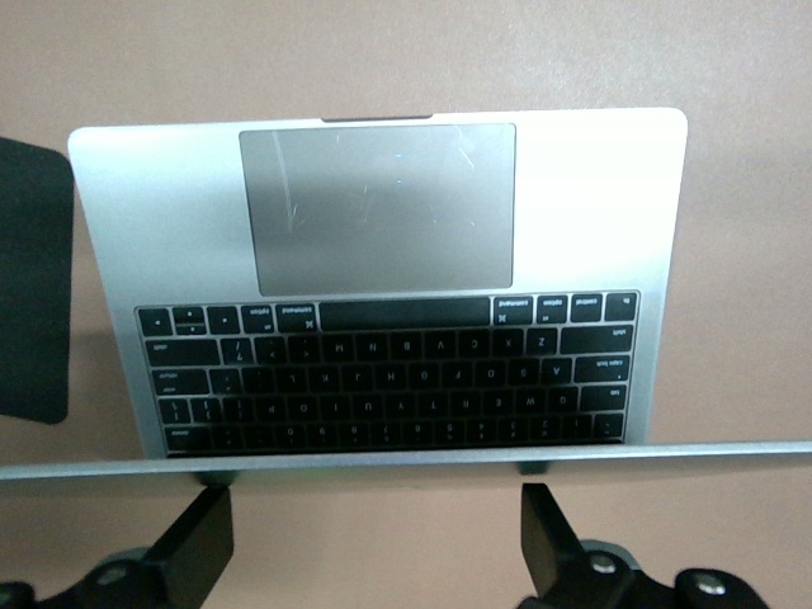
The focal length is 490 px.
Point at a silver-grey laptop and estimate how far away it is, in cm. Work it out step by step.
Pixel: (421, 288)
Edge pixels: (107, 300), (666, 280)
Size in the image = √((666 - 107)² + (300 - 280)²) = 559 px
True size ≈ 30.3 cm
Distance = focal length · true size / size in the image = 490 · 30.3 / 559 = 26.6 cm
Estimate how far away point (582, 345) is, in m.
0.274
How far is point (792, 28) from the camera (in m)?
0.230
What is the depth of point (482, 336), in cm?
27.2
